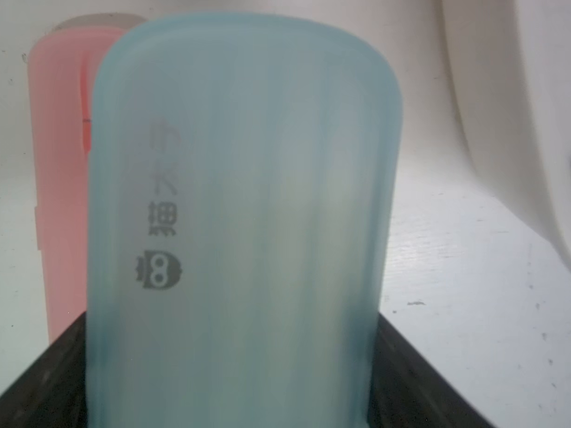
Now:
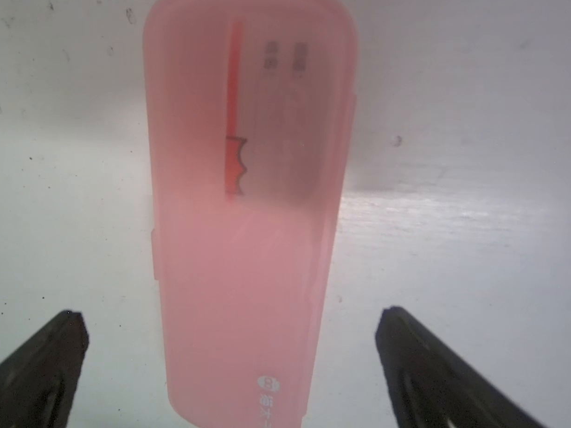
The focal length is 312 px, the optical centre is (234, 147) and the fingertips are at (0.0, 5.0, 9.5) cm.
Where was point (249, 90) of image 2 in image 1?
[95, 89]
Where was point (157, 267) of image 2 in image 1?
[39, 240]
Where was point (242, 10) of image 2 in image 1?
[89, 44]
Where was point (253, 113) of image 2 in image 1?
[98, 102]
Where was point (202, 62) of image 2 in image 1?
[66, 76]
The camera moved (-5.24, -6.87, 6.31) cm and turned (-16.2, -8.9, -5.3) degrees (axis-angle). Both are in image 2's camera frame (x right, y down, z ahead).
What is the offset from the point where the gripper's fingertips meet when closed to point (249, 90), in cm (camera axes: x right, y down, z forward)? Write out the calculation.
Same point in image 1: (95, 89)
Lens distortion: small
Corrected for the turn = (95, 89) rotated by (16.2, 8.9, 5.3) degrees = (149, -15)
Shift in y = -15 - 90 = -105 px
Pixels from centre = -15 - 147 = -162 px
Depth = (focal length * move down - pixels from centre * move ahead) / shift = (312 * (-6.87) - (-162) * 6.31) / (-105) = (-2143.44 - (-1022.22)) / (-105) = -1121.22 / (-105) = 10.7 cm
Right of the camera: about 0.5 cm
Down from the camera: about -1.8 cm
Offset = (right, down, depth) - fingertips = (0.5, -1.8, 10.7) - (0.0, 5.0, 9.5) = (0.5, -6.8, 1.2) cm
Between the fingers? no
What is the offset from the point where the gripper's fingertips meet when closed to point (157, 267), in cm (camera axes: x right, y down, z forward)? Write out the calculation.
Same point in image 1: (39, 240)
Lens distortion: small
Corrected for the turn = (39, 240) rotated by (16.2, 8.9, 5.3) degrees = (103, 131)
Shift in y = 131 - 267 = -136 px
Pixels from centre = 131 - 147 = -16 px
Depth = (focal length * move down - pixels from centre * move ahead) / shift = (312 * (-6.87) - (-16) * 6.31) / (-136) = (-2143.44 - (-100.96)) / (-136) = -2042.48 / (-136) = 15.0 cm
Right of the camera: about -3.7 cm
Down from the camera: about 5.4 cm
Offset = (right, down, depth) - fingertips = (-3.7, 5.4, 15.0) - (0.0, 5.0, 9.5) = (-3.7, 0.4, 5.5) cm
Between the fingers? no
